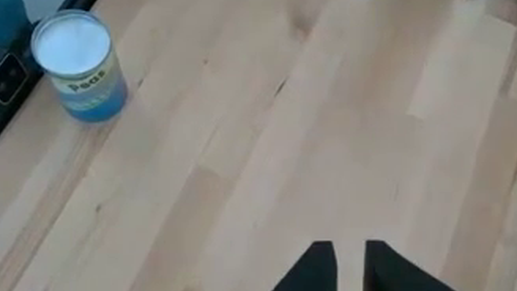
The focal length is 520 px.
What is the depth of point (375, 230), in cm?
54.7
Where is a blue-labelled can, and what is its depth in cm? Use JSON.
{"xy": [73, 47], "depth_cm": 46.0}
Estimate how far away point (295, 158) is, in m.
0.559
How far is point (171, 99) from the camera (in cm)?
55.9
